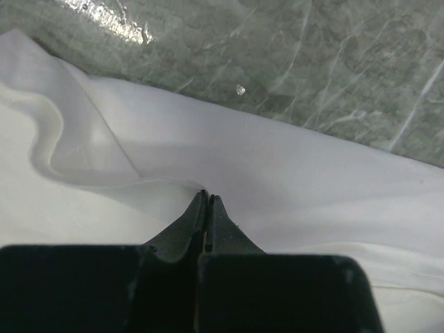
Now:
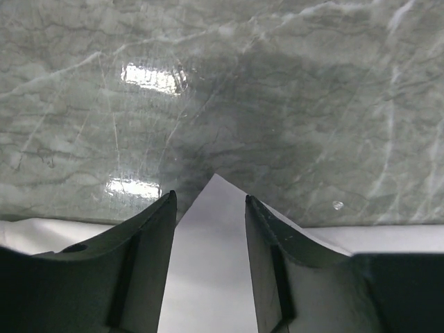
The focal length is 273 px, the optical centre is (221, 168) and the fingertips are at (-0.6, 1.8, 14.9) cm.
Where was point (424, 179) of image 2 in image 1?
[319, 91]
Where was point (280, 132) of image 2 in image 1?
out of view
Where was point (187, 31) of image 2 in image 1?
out of view
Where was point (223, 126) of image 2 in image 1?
out of view
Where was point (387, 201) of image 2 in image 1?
[284, 102]
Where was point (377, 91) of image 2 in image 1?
out of view
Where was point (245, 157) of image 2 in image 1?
[161, 1]
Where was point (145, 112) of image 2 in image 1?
out of view
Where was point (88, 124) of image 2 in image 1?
out of view
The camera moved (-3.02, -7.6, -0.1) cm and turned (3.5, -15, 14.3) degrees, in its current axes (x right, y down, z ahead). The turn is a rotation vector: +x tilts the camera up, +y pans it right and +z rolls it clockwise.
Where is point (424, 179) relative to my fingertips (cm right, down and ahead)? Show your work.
Same point in image 1: (319, 91)
Lens distortion: small
Corrected for the turn = (319, 91) rotated by (-3.5, 15, -14.3) degrees = (382, 66)
Shift in y = 66 - 179 = -113 px
Pixels from centre = 66 - 168 = -102 px
Depth = (focal length × move down - pixels from centre × move ahead) / shift = (273 × (-7.6) - (-102) × (-0.1)) / (-113) = (-2074.8 - 10.2) / (-113) = -2085 / (-113) = 18.5 cm
Right of the camera ≈ 14.1 cm
Down from the camera ≈ 0.8 cm
From the fingertips = (right, down, depth) - fingertips = (14.1, 0.8, 18.5) - (-0.6, 1.8, 14.9) = (14.7, -1.0, 3.6) cm
Between the fingers? no
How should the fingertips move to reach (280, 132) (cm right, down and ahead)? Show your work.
Same point in image 1: out of view, so can't triangulate
Estimated depth ≈ 16.9 cm
Right of the camera = (x - centre x) × depth / focal length = (280 - 221) × 16.9 / 273 = 3.7 cm
Down from the camera = (y - centre y) × depth / focal length = (132 - 168) × 16.9 / 273 = -2.2 cm
From the fingertips = (right, down, depth) - fingertips = (3.7, -2.2, 16.9) - (-0.6, 1.8, 14.9) = (4.3, -4.0, 2.0) cm
Between the fingers? no
